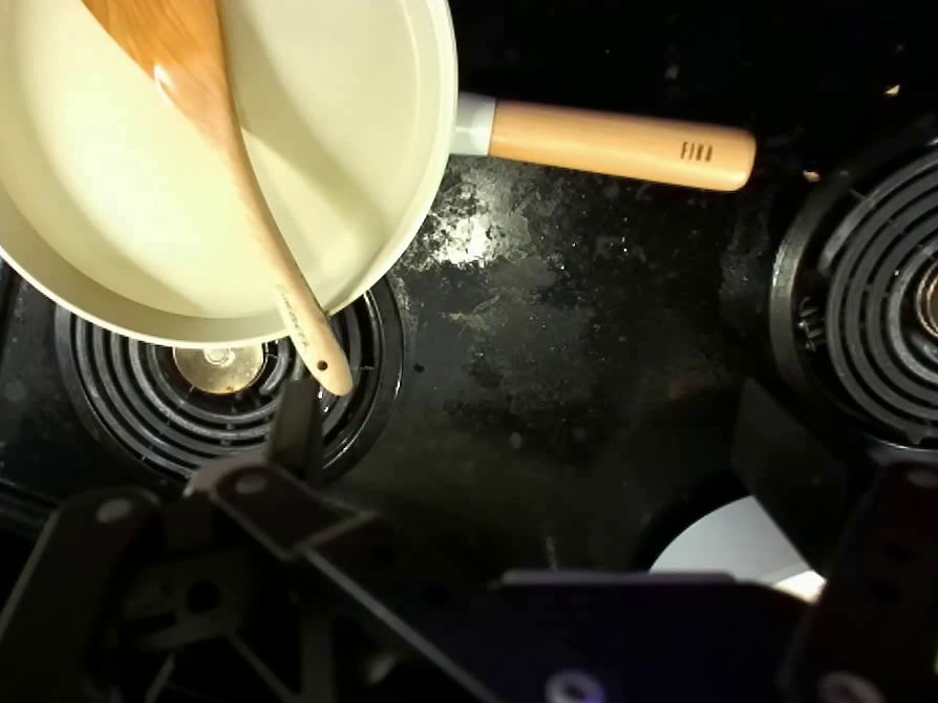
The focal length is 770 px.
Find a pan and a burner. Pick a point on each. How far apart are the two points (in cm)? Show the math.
Pan: at (80, 170), depth ≈ 46.5 cm
Burner: at (915, 291), depth ≈ 46.4 cm
Offset across the image ≈ 50.9 cm
Depth offset = 46.5 − 46.4 = 0.1 cm
Straight-line distance = √(offset across the image² + depth offset²) = √(50.9² + 0.1²) = 50.9 cm
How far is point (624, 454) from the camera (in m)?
0.523
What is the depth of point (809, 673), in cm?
7.2
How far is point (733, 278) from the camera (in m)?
0.481
